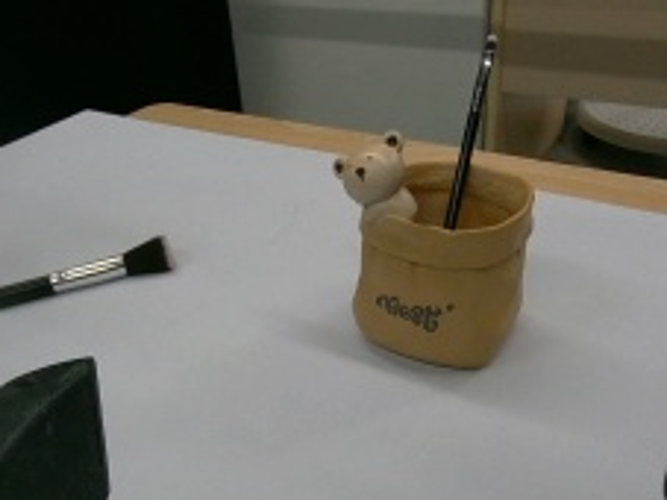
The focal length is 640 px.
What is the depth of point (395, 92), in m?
1.59
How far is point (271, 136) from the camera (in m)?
0.63
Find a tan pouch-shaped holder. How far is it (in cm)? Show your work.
Position in the image: (442, 269)
Endpoints: (361, 252), (521, 274)
Apparent size = sqrt((521 - 361)^2 + (274 - 252)^2) = 162 px
Real size: about 7.3 cm
Depth = focal length * real size / apparent size = 640 * 7.3 / 162 = 28.8 cm
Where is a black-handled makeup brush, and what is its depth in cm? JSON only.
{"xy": [54, 280], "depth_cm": 39.2}
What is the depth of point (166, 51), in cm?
156.3
